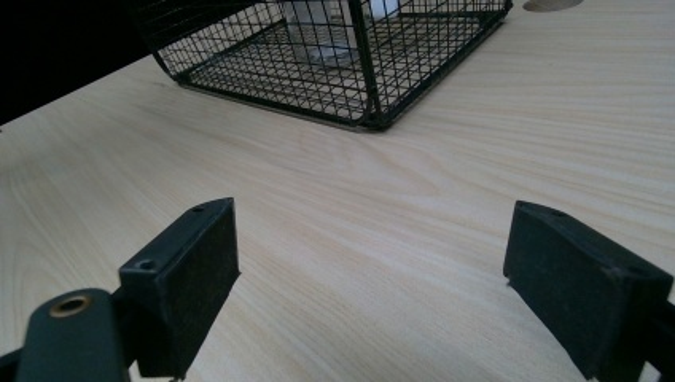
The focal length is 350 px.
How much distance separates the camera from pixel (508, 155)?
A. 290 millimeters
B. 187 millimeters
B
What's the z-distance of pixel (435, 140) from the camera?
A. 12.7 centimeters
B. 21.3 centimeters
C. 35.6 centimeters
B
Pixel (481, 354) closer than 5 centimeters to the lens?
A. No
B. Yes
A
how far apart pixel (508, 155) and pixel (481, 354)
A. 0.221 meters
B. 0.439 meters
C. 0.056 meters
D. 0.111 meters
D
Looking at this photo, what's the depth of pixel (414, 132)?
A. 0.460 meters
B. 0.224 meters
B
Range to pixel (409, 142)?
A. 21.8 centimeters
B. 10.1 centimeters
A
